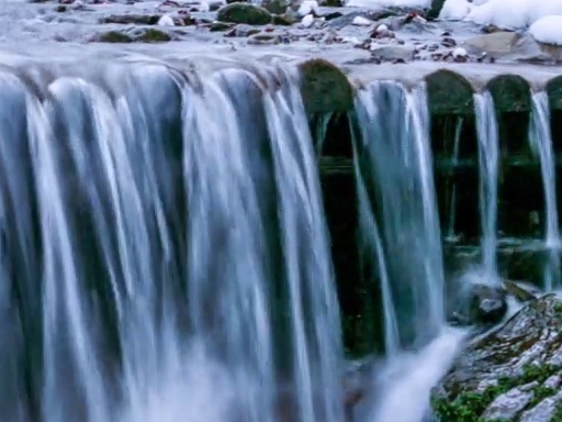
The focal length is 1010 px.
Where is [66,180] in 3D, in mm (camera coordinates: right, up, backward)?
(-909, 132, -4258)

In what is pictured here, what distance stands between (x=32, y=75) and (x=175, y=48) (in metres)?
1.75

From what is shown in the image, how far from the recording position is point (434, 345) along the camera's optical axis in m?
4.66

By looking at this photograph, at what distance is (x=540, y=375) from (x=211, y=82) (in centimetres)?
194

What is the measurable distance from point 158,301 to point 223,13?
441 centimetres

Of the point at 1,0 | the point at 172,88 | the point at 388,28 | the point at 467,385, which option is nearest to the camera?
the point at 467,385

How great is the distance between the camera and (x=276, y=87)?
4.71 m

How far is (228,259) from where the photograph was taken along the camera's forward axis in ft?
14.7

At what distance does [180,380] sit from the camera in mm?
4233

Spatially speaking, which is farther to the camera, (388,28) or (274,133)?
(388,28)

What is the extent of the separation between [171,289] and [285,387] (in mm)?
647

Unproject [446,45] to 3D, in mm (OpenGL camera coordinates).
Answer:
(1058, 1073, -6971)

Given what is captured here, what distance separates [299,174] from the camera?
464 centimetres

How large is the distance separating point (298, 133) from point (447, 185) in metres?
0.79

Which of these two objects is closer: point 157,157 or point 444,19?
point 157,157

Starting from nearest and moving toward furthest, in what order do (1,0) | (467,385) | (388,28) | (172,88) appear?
(467,385) → (172,88) → (388,28) → (1,0)

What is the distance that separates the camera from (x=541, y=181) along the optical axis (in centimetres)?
514

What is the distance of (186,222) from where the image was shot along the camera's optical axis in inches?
176

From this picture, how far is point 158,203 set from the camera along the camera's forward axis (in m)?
4.43

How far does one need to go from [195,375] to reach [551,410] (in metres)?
1.45

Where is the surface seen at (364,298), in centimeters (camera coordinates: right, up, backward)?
(38, -40, -474)

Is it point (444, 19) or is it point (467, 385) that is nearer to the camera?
point (467, 385)

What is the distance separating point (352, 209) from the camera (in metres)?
4.82
